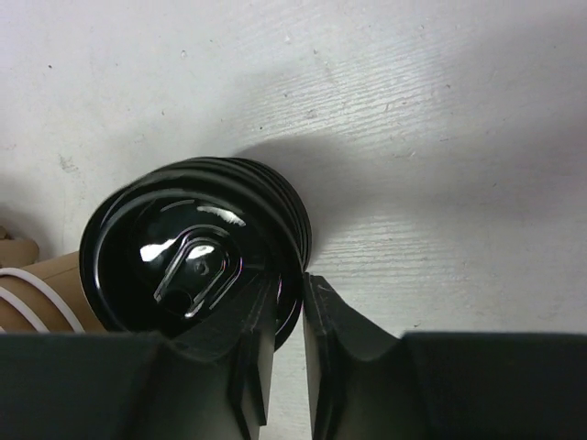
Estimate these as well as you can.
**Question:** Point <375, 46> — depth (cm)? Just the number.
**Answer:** 16.9

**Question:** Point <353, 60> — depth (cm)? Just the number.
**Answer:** 17.5

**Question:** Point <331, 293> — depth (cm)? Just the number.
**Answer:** 11.4

